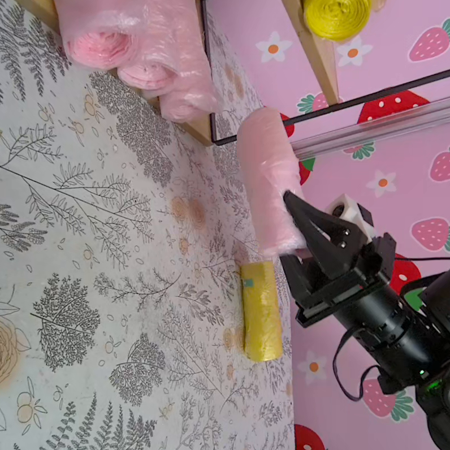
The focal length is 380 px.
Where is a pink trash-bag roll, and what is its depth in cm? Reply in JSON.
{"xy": [265, 154], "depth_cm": 35.1}
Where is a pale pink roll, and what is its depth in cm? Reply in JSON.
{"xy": [100, 1], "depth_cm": 26.0}
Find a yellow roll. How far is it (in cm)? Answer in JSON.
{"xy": [258, 274], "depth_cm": 53.5}
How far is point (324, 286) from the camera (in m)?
0.329
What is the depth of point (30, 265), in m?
0.249
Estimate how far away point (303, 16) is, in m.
0.279
